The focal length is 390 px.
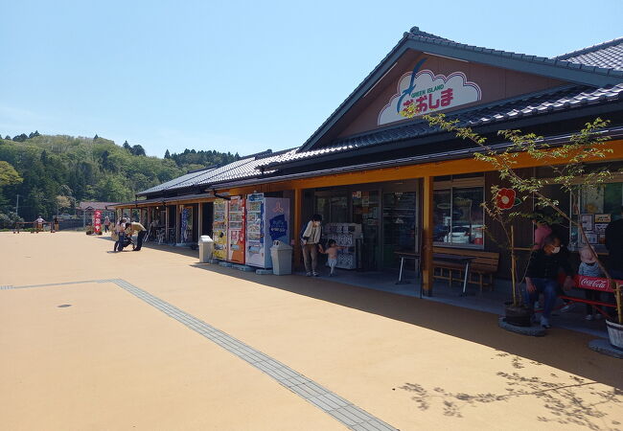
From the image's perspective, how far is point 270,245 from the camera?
1125 cm

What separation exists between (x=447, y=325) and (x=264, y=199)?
6471 mm

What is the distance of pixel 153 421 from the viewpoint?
311 centimetres

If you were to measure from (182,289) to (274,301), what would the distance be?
2527 millimetres

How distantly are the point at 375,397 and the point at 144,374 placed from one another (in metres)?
2.36

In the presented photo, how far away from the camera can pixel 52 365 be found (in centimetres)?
429

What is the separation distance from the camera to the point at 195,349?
486 cm

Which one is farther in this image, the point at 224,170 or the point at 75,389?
the point at 224,170

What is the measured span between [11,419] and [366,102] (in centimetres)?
1041

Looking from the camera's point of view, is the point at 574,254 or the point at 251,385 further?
the point at 574,254

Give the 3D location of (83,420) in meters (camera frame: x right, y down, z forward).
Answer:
(-1.81, 1.64, 3.12)

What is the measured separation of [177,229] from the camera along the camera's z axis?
72.9ft

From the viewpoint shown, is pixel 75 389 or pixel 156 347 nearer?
pixel 75 389

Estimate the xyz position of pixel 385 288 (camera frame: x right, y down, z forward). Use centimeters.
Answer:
(165, 163, 873)

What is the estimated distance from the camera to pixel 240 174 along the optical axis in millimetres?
18234

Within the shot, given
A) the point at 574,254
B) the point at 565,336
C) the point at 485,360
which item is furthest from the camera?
the point at 574,254

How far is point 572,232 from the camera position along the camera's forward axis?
7488 mm

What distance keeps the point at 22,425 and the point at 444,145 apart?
322 inches

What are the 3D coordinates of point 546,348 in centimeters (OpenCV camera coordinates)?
(293, 165, 488)

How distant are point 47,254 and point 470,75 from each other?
17738mm

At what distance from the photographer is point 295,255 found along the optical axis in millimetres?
11477

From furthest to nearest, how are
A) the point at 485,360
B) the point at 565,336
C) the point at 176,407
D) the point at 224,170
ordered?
1. the point at 224,170
2. the point at 565,336
3. the point at 485,360
4. the point at 176,407

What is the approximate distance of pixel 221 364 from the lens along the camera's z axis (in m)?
4.34
